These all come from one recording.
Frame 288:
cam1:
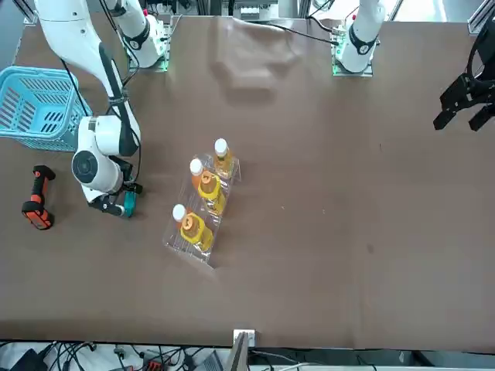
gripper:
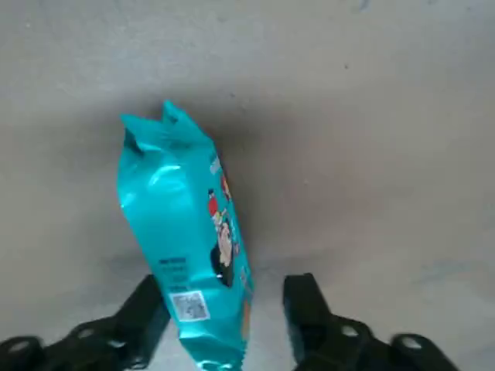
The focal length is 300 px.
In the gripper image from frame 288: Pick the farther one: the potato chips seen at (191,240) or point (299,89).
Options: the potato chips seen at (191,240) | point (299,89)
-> point (299,89)
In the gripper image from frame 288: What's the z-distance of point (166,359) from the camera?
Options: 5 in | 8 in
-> 8 in
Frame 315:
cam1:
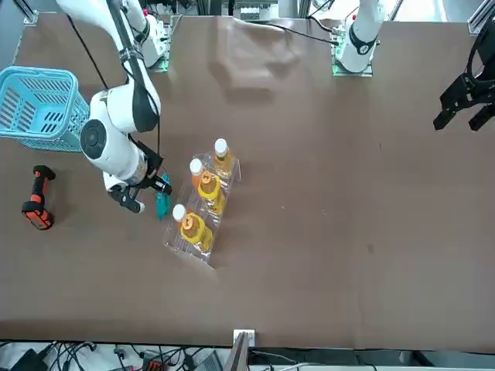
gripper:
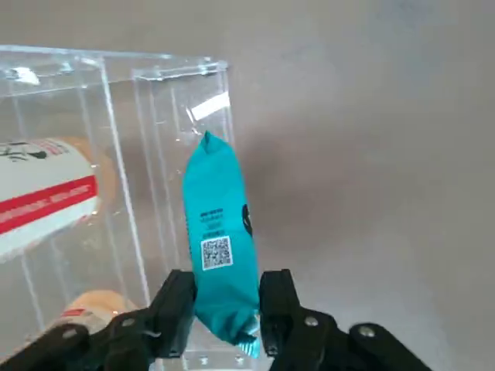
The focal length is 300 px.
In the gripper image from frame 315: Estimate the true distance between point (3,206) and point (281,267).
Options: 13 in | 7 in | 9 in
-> 9 in
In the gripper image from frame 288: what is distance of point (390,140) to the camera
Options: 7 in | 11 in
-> 7 in
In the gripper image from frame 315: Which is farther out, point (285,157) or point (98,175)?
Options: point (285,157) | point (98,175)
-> point (285,157)
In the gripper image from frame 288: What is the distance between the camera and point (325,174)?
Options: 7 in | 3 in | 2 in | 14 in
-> 7 in
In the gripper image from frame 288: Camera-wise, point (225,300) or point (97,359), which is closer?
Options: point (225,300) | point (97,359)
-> point (97,359)
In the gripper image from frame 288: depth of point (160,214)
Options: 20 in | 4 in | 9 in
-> 4 in
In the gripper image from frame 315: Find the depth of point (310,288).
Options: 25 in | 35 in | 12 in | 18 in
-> 12 in
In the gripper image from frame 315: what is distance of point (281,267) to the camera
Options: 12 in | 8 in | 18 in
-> 12 in
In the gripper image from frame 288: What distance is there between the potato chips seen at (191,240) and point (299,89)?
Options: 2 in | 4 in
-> 4 in
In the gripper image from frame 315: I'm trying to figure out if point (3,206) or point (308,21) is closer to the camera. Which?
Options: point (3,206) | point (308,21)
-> point (3,206)
